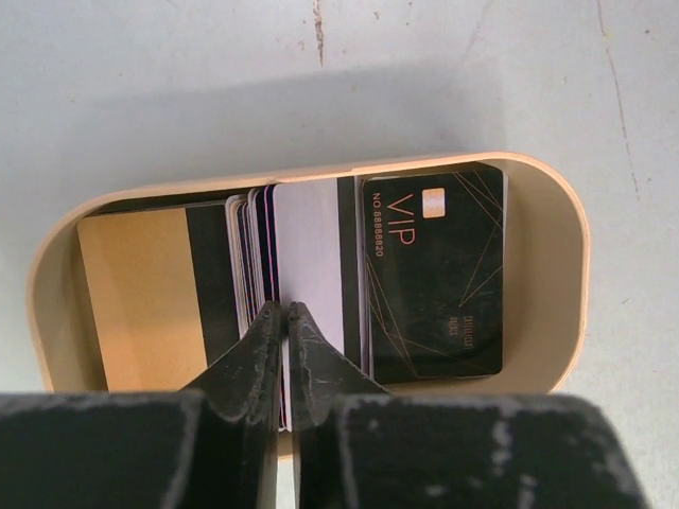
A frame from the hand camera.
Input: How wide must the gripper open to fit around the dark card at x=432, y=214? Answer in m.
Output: 0.054 m.
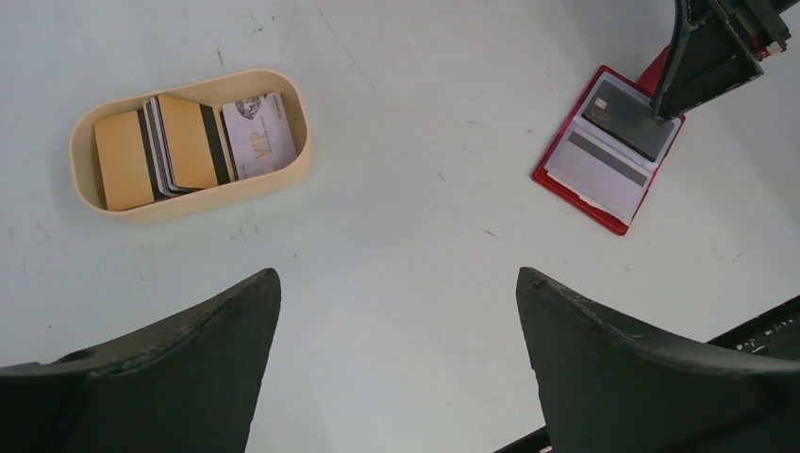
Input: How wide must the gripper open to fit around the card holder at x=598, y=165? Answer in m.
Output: 0.101 m.
